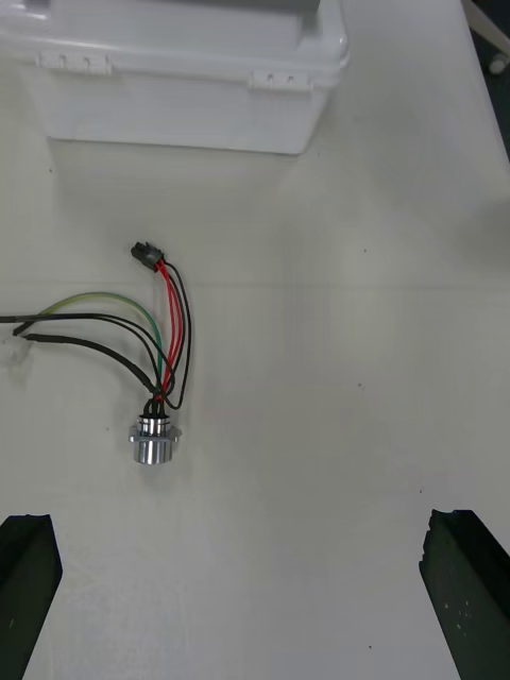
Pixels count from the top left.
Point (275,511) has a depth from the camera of 289 millimetres.
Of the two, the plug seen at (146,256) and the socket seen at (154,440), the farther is the plug.
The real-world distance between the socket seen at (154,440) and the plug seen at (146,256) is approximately 144 millimetres.
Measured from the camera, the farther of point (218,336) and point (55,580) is point (218,336).
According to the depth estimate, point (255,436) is 304 millimetres from the camera.
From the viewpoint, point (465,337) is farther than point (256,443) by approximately 57 millimetres.
